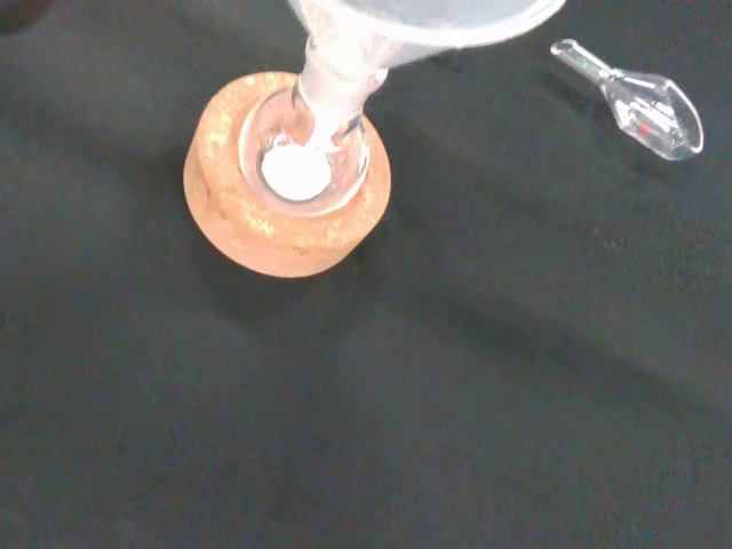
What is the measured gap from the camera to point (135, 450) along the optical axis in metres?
0.233

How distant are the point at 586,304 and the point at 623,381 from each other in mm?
40

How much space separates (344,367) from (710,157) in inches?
11.60

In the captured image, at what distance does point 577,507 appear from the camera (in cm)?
30.1

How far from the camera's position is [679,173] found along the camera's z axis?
1.372ft

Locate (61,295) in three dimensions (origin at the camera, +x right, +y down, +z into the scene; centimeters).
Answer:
(-10.5, 0.7, 24.1)

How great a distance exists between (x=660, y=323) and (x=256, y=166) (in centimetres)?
22.9

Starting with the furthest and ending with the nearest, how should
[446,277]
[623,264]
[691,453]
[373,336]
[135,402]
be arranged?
[623,264], [691,453], [446,277], [373,336], [135,402]

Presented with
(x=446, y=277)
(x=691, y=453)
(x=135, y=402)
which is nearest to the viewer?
(x=135, y=402)

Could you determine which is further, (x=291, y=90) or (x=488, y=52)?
(x=488, y=52)

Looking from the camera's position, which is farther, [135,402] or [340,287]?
[340,287]

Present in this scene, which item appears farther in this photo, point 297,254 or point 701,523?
point 701,523

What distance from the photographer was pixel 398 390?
0.284 metres

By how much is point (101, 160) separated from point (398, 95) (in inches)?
5.78

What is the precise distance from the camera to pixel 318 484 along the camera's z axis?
0.256 metres

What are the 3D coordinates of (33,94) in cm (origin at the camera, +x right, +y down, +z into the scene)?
(-12.5, -6.8, 26.3)

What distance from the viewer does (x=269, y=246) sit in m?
0.257

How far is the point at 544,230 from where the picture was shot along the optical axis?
1.157 feet

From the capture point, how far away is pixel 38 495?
0.711 ft

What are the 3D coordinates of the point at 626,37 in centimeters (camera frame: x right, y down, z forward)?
(16.2, -15.1, 44.5)

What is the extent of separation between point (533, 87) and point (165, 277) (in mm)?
236

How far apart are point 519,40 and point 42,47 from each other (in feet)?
0.823

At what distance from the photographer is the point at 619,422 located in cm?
32.8
